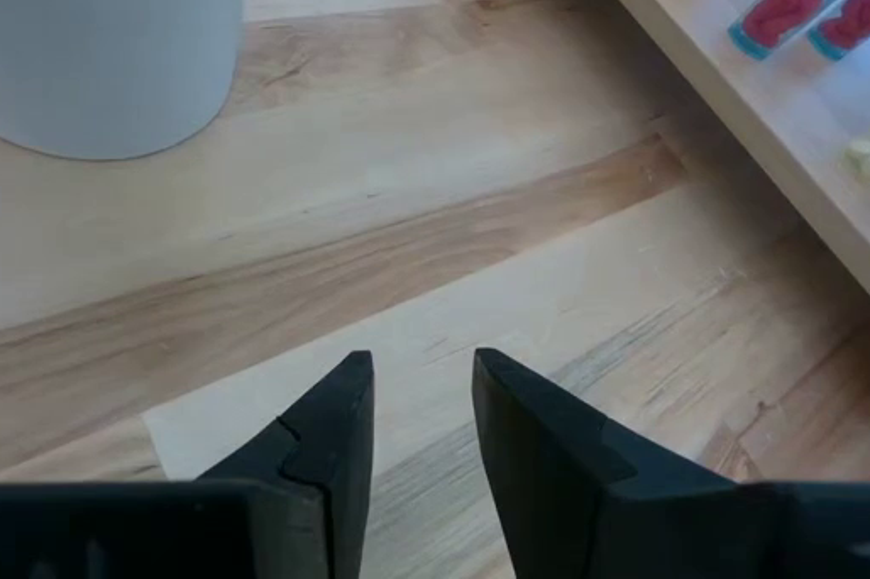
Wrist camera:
how far is the white pot at (83, 55) away from the gripper tips
Measure in inches. Number only.
4.3

